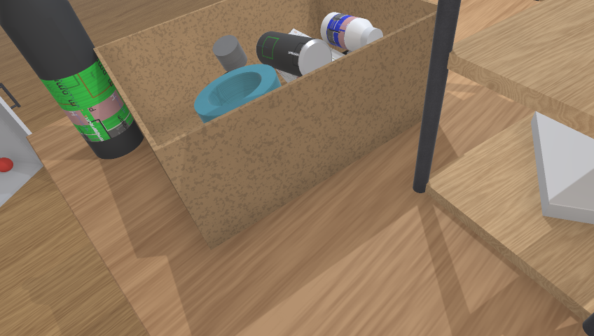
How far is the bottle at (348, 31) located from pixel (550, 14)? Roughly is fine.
Around 23 cm.
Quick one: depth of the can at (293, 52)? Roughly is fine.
Maybe 46 cm.
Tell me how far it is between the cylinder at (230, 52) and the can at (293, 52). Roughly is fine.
Straight line: 14 cm.
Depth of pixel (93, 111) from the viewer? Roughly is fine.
54 cm from the camera.
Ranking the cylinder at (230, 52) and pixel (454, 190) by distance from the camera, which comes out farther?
Probably the cylinder at (230, 52).
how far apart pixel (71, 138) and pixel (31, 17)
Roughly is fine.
The distance is about 28 cm.
